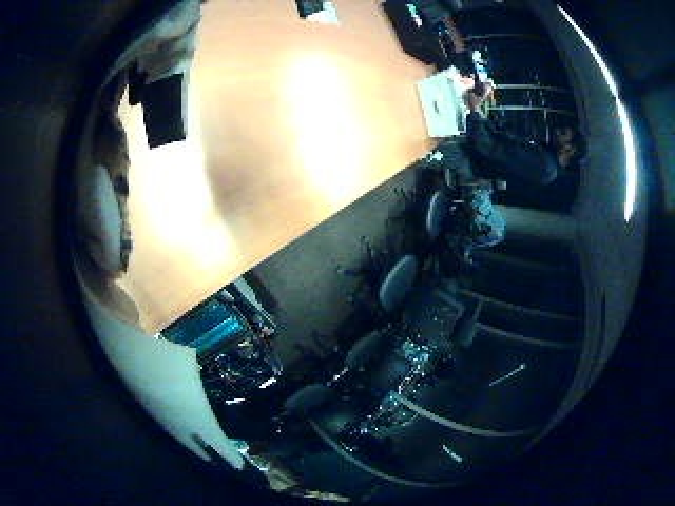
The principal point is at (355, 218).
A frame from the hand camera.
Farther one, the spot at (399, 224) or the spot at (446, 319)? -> spot at (399, 224)
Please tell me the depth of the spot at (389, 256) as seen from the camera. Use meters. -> 2.00
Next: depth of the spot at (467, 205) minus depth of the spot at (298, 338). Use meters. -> 0.28
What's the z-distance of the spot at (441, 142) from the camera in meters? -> 0.94
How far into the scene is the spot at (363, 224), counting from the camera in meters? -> 1.59
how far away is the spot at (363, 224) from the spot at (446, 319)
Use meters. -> 1.21
